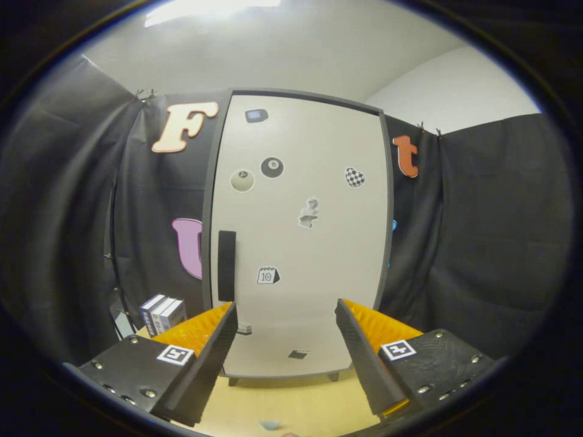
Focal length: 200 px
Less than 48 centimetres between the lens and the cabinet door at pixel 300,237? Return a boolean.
True
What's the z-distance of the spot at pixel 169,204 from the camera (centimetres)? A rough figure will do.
Depth: 71 centimetres.
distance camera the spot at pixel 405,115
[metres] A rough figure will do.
The depth is 1.37 metres.
